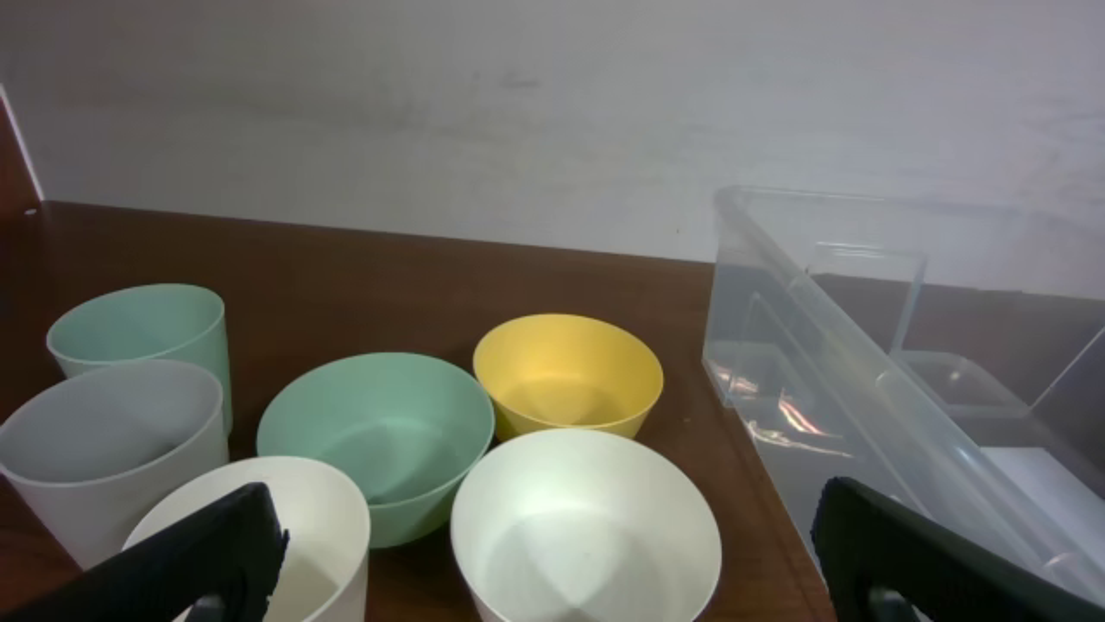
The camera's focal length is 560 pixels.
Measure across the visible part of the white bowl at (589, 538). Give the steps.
Physical size ≈ 11.6 cm
Edges: (451, 525), (715, 525)
Size in pixels = 715 - 451 = 264 px
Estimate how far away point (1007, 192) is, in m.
0.588
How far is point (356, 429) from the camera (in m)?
0.340
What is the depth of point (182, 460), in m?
0.216
